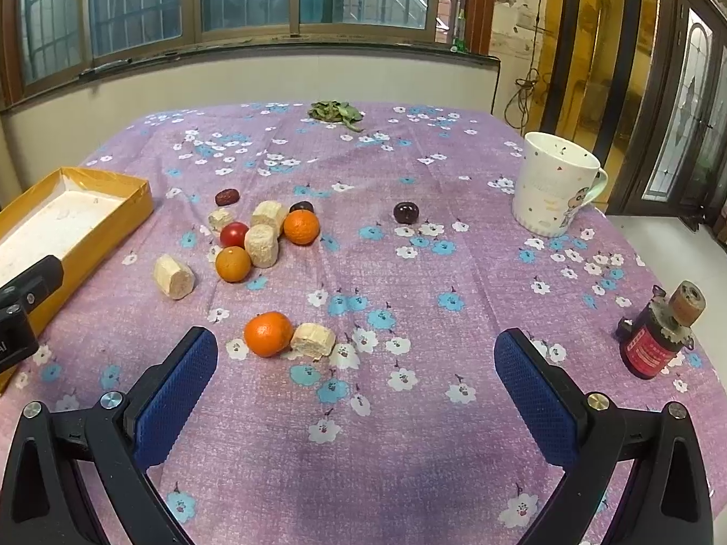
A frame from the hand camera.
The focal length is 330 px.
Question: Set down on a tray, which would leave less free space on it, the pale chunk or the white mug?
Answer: the white mug

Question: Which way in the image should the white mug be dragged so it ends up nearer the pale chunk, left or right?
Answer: left

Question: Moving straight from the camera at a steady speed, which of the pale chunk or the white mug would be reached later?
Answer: the white mug

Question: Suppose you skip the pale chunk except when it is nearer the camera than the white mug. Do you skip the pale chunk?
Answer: no

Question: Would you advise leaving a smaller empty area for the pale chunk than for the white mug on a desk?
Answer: yes

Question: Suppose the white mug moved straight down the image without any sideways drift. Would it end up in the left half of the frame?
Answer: no

